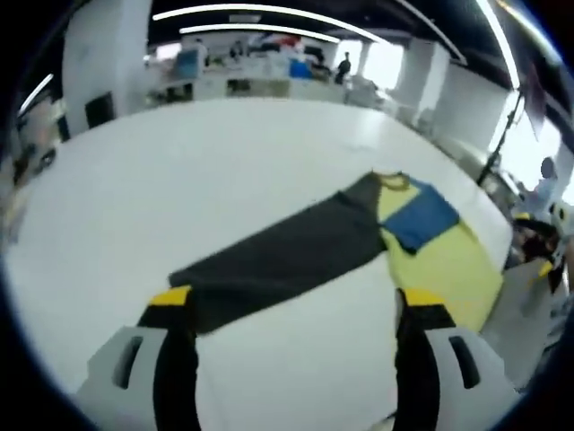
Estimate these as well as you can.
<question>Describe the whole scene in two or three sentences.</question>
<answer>A wide fisheye view looks across a large white tabletop, with two gripper fingers with yellow tips at the bottom of the picture. A garment with dark, yellow-green and blue parts is spread on the table. Behind it is a bright indoor workspace with cluttered work surfaces, strip lights, windows and a person in the distance.</answer>
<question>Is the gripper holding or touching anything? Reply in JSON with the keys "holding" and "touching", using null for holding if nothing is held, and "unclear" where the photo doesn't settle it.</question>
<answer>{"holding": null, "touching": "unclear"}</answer>
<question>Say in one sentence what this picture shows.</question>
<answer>An open gripper with yellow-tipped fingers is over a white table where a dark, yellow-green and blue garment is laid out, in a large indoor workspace.</answer>
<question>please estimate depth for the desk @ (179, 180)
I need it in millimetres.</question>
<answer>330</answer>
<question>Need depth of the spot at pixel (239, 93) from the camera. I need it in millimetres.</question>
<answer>3788</answer>
